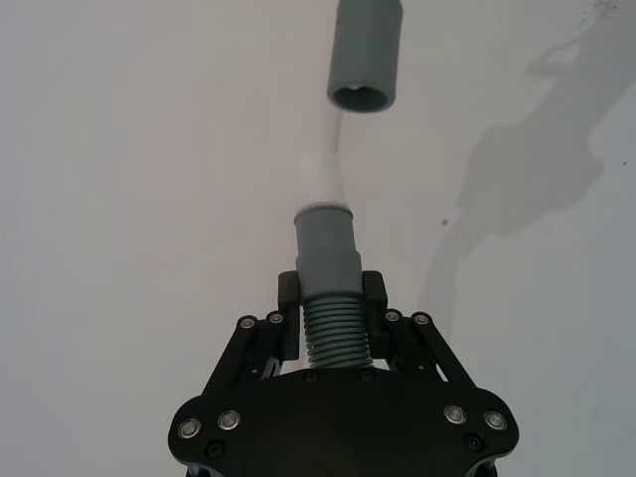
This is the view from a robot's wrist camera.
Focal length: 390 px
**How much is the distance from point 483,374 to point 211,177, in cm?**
Approx. 31.7 centimeters.

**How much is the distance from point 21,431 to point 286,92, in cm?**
Approx. 38.9 centimeters.

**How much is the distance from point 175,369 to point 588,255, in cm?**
Approx. 33.1 centimeters.

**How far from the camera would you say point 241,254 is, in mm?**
Approx. 400 millimeters.

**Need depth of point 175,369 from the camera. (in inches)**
Approx. 13.8 inches.

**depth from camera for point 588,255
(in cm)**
Approx. 22.9 centimeters.

